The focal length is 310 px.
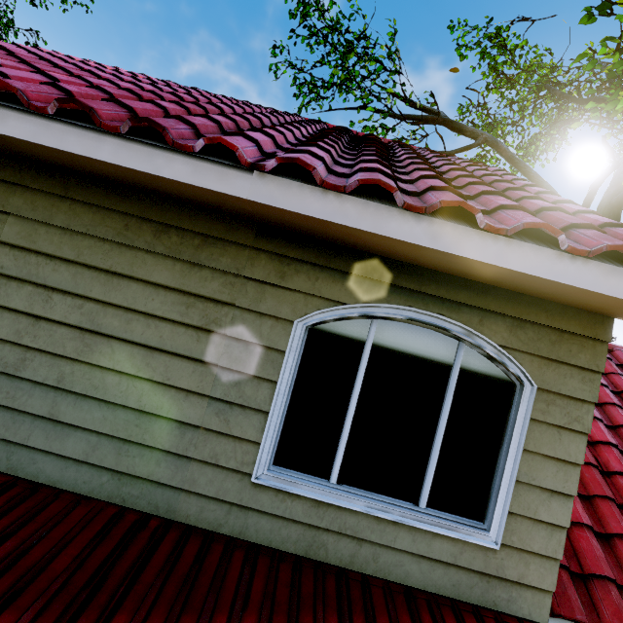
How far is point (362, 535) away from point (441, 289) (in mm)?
2044

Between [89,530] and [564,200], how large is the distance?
531 centimetres

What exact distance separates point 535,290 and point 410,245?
1099 mm

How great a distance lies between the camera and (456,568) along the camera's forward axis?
2438 mm

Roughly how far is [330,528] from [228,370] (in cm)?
147

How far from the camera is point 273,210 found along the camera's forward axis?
7.14 ft

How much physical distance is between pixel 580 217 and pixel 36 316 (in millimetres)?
4937

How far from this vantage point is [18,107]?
6.97ft

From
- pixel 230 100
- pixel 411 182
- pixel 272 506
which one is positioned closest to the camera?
pixel 272 506

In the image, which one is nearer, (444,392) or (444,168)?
(444,392)

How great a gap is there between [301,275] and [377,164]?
117cm

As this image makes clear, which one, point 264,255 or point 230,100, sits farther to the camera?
point 230,100

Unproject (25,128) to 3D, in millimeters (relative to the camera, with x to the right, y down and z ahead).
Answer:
(-1929, -1233, 2104)

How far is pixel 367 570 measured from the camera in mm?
2424

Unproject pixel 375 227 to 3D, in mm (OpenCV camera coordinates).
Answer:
(424, -560, 2072)

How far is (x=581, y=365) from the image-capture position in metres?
2.50

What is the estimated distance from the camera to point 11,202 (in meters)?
2.56

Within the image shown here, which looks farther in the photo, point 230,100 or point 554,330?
point 230,100

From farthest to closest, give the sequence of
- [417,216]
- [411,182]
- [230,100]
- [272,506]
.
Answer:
1. [230,100]
2. [411,182]
3. [272,506]
4. [417,216]

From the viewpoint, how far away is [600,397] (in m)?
5.27

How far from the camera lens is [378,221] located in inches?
81.7

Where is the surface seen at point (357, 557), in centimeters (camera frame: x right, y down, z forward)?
(36, 192, 244)

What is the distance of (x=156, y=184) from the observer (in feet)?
7.52
